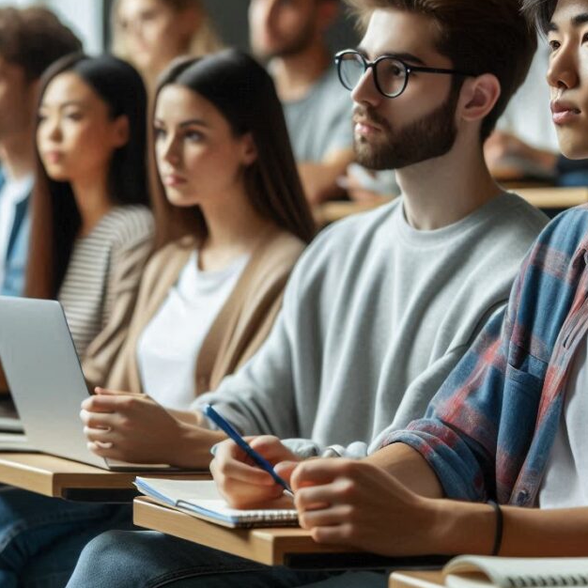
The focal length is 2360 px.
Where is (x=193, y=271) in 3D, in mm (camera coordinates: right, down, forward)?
(-186, -41, 4353)

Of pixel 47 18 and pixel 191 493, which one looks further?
pixel 47 18

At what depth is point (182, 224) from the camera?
444 cm

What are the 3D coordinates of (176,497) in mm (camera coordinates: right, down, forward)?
(-127, 219, 2542)

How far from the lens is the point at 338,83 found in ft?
23.5

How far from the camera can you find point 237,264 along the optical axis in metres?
4.22

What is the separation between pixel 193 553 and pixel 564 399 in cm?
57

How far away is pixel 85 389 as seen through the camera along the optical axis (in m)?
3.18

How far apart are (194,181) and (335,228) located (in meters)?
0.61

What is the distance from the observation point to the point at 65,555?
12.4ft

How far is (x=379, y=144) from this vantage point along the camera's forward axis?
3.30 meters

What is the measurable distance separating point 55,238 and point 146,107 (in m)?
0.36

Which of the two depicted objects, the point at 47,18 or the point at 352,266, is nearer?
the point at 352,266

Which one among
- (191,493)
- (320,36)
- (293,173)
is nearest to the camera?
(191,493)

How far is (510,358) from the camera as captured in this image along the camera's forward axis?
8.78 ft

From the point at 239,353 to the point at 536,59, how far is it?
230cm

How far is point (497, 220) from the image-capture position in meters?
3.32

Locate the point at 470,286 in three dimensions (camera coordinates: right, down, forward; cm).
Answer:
(24, -1, 321)

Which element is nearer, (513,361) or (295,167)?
(513,361)

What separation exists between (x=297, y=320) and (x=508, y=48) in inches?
21.9

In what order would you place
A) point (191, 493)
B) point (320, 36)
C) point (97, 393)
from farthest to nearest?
1. point (320, 36)
2. point (97, 393)
3. point (191, 493)

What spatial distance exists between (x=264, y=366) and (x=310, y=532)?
1.39 m

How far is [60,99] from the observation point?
5160 mm
